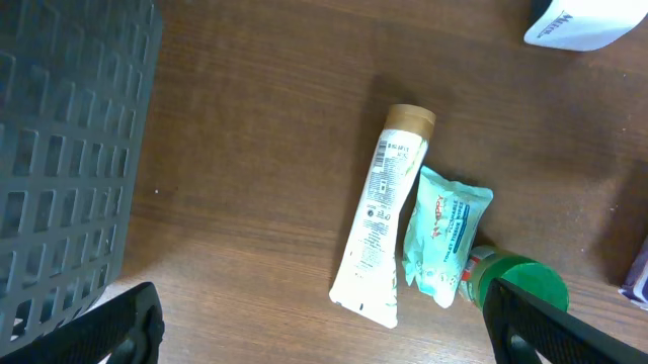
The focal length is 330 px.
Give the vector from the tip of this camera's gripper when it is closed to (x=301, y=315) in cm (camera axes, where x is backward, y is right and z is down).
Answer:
(-26.2, -2.5, 11.1)

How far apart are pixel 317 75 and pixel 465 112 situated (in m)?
0.17

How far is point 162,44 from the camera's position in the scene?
35.9 centimetres

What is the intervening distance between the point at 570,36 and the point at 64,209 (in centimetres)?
48.6

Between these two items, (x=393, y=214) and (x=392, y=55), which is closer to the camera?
(x=393, y=214)

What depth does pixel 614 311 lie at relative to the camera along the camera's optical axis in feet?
1.19

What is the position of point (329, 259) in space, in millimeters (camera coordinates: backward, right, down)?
(-359, 5, 83)

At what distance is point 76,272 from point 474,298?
1.145 feet

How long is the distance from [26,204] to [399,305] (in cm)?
33.1

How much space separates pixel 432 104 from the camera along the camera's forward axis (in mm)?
363

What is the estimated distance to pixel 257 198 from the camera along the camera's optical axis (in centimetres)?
35.8

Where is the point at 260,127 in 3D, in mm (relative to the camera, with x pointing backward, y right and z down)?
(-360, -70, -60)

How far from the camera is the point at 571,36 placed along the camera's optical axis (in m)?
0.34

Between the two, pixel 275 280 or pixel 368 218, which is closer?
pixel 368 218

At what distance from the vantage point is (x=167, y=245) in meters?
0.36

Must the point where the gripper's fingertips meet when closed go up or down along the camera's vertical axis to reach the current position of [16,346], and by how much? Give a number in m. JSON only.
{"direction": "down", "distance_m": 0.071}

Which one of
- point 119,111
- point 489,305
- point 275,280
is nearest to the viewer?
point 489,305

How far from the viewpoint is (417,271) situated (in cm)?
32.9

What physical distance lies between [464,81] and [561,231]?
19.9 centimetres

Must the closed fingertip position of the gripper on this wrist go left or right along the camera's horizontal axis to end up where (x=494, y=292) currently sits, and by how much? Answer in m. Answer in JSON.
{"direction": "right", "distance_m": 0.046}

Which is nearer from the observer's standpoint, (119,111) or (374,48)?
(119,111)

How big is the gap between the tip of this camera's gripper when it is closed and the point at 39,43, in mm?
212

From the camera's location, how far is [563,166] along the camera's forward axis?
1.192ft

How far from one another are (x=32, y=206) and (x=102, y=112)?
0.09m

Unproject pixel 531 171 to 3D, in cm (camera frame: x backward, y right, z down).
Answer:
(-36.3, 22.9, -1.3)

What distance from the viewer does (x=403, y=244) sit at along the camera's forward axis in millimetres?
351

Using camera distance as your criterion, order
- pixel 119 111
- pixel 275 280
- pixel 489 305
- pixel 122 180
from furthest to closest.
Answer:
pixel 275 280 → pixel 122 180 → pixel 119 111 → pixel 489 305
